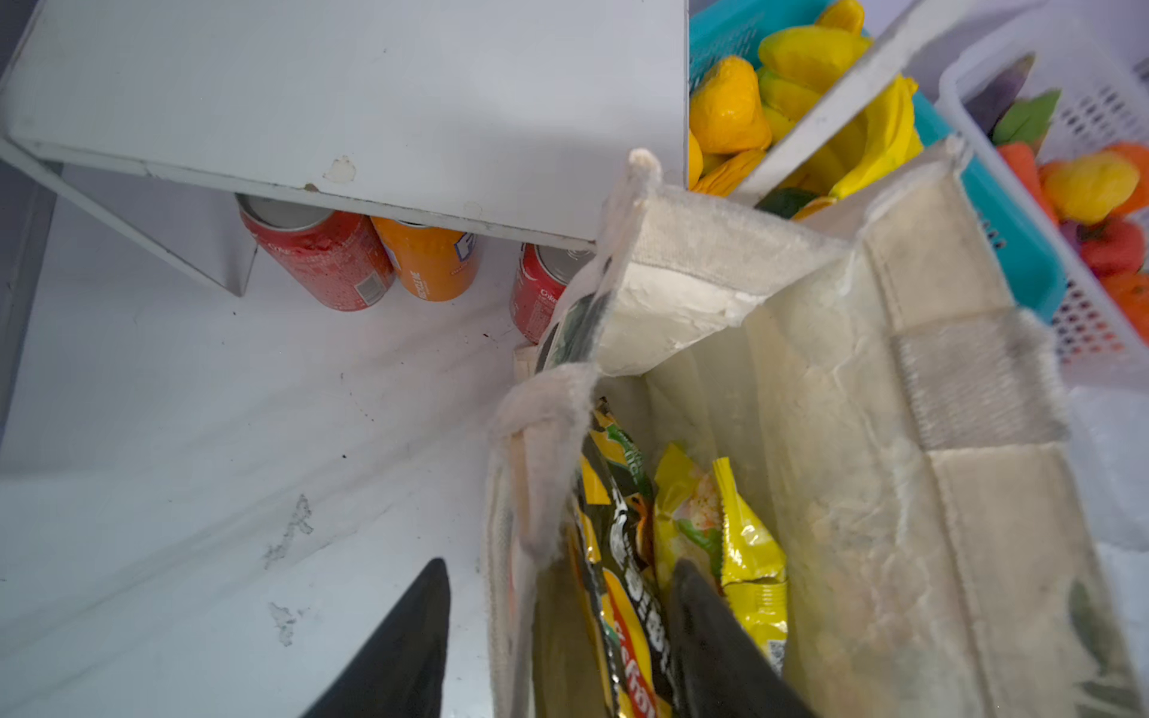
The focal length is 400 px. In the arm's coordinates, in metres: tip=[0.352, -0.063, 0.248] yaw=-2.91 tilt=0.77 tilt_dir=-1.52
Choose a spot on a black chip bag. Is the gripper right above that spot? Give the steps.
Black chip bag: pixel (622, 560)
Going straight down, the gripper lands at: (507, 516)
Gap right in the image ≈ 0.051 m
Gap up in the image ≈ -0.012 m
Image right, in the arm's axes = (cos(yaw), sin(yaw)) = (cos(-2.91), sin(-2.91)) = (-0.973, -0.230)
Image up, in the arm's axes = (-sin(yaw), cos(yaw)) = (0.230, -0.973)
Move = gap right × image right + gap up × image up = 0.051 × (-0.973, -0.230) + (-0.012) × (0.230, -0.973) = (-0.052, 0.000) m
Target = tip + move = (0.352, -0.063) + (-0.052, 0.000) = (0.300, -0.063) m
Length of the move = √((-0.052)² + 0.000²) = 0.052 m
Lined up (within 0.02 m)? 0.052 ≥ 0.02, so no
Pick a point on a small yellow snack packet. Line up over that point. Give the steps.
Small yellow snack packet: pixel (727, 528)
Going straight down, the gripper lands at: (507, 516)
Gap right in the image ≈ 0.091 m
Gap up in the image ≈ 0.003 m
Image right, in the arm's axes = (cos(yaw), sin(yaw)) = (cos(-2.91), sin(-2.91)) = (-0.973, -0.230)
Image up, in the arm's axes = (-sin(yaw), cos(yaw)) = (0.230, -0.973)
Move = gap right × image right + gap up × image up = 0.091 × (-0.973, -0.230) + 0.003 × (0.230, -0.973) = (-0.088, -0.024) m
Target = tip + move = (0.352, -0.063) + (-0.088, -0.024) = (0.264, -0.087) m
Length of the move = √((-0.088)² + (-0.024)²) = 0.091 m
Lined up before moving (within 0.02 m)? 0.091 ≥ 0.02, so no
